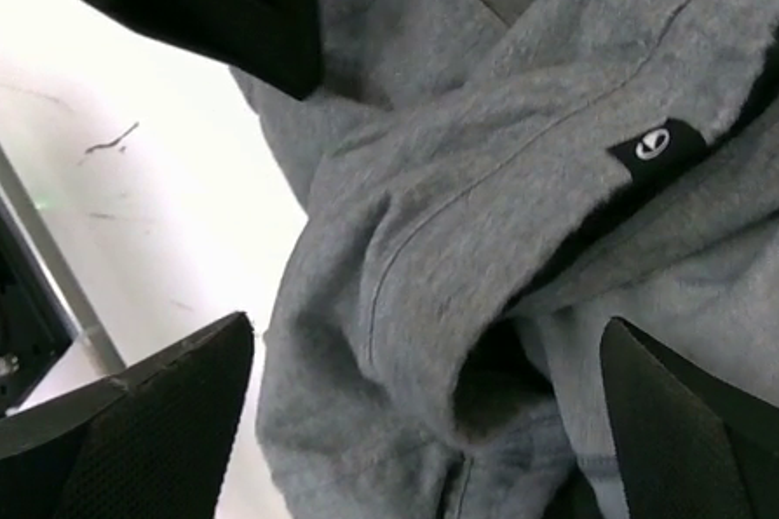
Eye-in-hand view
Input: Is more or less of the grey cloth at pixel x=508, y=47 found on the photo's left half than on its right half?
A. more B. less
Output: B. less
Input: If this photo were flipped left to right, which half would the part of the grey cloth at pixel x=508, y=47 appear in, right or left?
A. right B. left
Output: B. left
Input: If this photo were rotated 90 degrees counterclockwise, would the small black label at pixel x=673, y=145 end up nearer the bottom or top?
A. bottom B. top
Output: B. top
